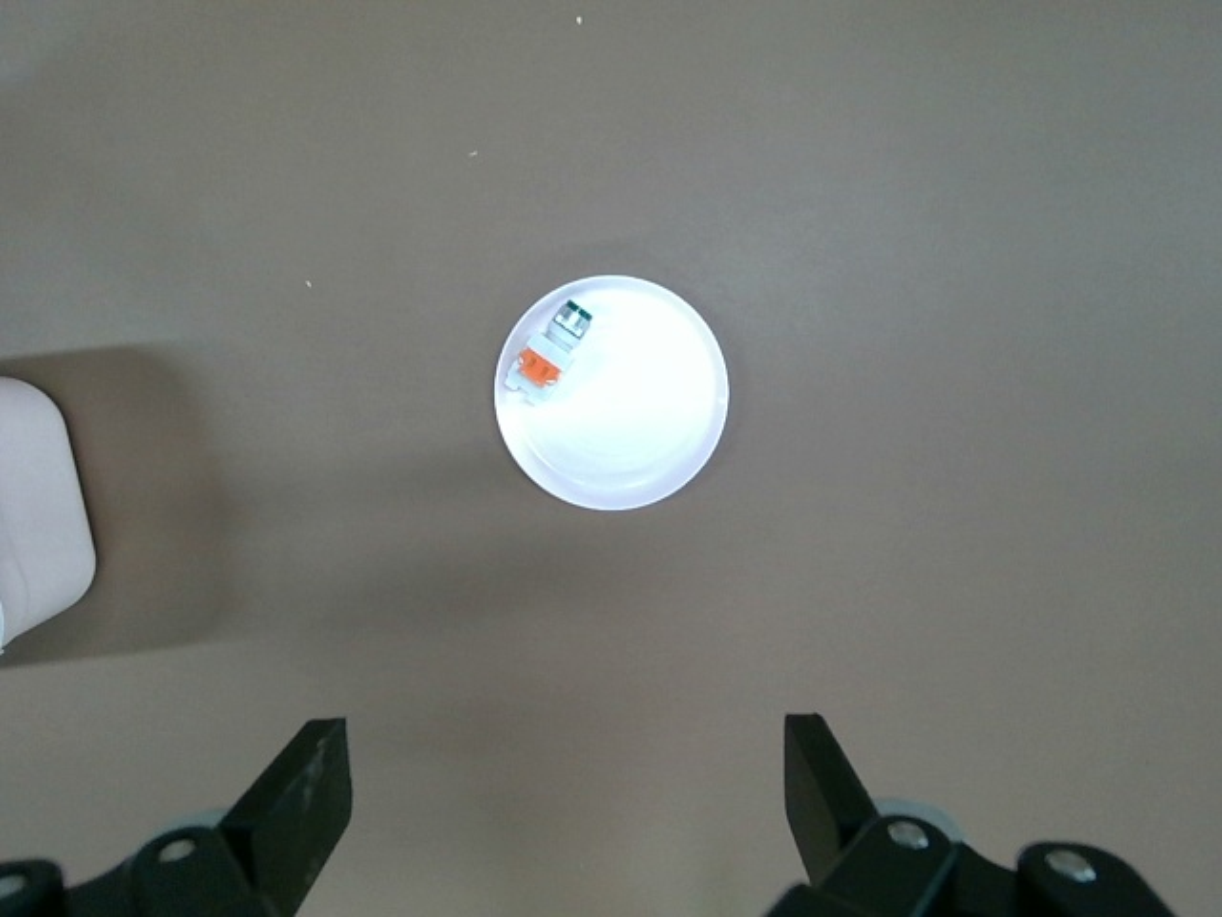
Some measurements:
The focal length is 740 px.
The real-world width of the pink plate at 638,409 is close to 7.3 inches.
